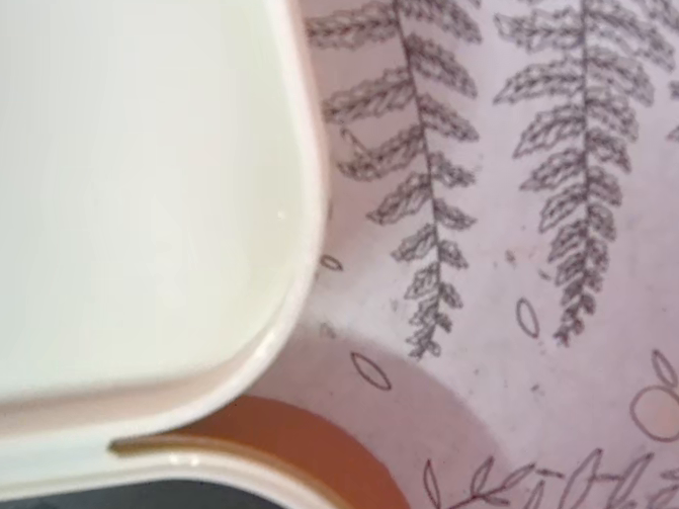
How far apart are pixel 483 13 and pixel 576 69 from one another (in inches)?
0.52

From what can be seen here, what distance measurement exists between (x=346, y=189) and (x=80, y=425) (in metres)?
0.04

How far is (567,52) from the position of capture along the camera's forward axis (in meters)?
0.09

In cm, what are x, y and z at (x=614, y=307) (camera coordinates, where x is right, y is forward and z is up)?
(3.7, 8.9, -0.7)

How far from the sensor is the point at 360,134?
0.09 m

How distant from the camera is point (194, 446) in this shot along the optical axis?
0.08 meters

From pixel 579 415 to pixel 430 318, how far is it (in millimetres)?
24

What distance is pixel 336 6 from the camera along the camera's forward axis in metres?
0.09

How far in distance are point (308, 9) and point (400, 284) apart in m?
0.03

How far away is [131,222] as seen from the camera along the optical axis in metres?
0.09

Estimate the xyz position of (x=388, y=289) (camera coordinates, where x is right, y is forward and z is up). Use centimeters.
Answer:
(0.7, 9.4, -0.5)

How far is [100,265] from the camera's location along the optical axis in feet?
0.29

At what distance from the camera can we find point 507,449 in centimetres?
9.3

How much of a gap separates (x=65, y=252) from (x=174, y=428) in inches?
0.94

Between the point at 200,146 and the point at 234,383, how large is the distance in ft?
0.09

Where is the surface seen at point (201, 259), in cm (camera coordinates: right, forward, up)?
(-1.7, 9.0, -0.1)

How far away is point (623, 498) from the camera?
0.09 metres

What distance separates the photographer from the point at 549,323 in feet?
0.30
